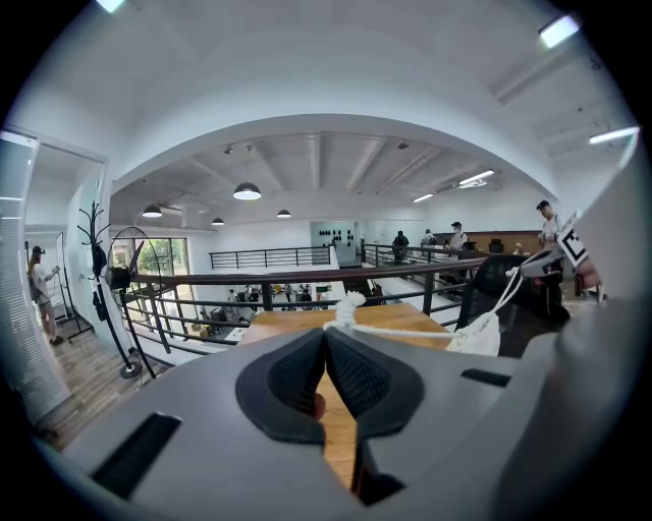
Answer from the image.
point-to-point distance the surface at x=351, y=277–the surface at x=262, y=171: 15.9 ft
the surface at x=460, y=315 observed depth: 1.9 ft
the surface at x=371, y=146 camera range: 11.3 ft
